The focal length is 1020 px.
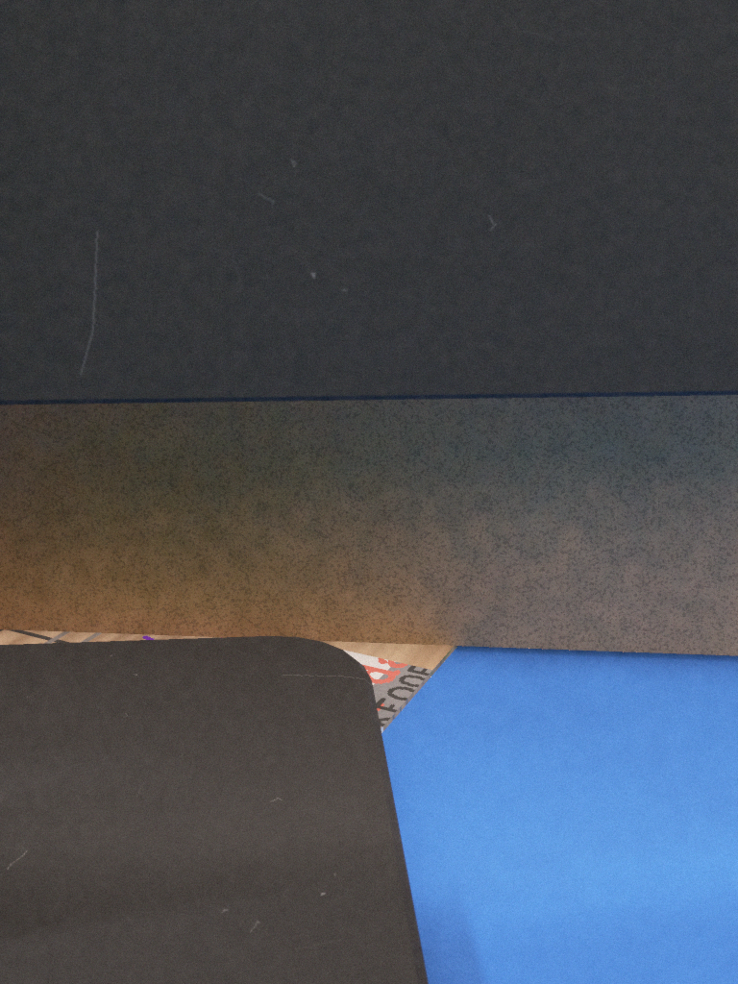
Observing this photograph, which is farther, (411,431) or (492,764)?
(411,431)

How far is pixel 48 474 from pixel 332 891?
0.508 feet

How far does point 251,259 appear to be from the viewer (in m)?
0.16

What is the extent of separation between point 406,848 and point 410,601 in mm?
91

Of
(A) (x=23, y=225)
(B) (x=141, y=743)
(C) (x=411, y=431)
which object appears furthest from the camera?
(C) (x=411, y=431)

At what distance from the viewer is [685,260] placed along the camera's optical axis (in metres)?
0.17

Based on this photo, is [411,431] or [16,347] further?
[411,431]

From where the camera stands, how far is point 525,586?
28.8 cm

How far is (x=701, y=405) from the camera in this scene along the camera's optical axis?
26.9cm

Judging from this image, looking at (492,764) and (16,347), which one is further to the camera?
(492,764)

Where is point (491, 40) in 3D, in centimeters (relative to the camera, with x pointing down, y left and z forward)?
(-6.9, -1.9, 15.5)

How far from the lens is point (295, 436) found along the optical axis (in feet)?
0.92

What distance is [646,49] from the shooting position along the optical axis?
6.21 inches

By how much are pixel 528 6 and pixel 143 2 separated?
2.26 inches

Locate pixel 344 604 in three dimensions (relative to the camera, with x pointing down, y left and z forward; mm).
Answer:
(32, 7, 294)

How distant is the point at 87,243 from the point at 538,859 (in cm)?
14.6

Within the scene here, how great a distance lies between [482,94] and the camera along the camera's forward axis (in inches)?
6.20

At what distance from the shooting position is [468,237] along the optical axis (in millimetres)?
164

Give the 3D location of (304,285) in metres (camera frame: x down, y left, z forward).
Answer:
(-0.033, 0.010, 0.164)

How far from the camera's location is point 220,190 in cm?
15.9

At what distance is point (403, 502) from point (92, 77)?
15.4cm

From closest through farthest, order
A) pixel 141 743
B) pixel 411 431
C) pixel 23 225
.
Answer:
pixel 23 225
pixel 141 743
pixel 411 431
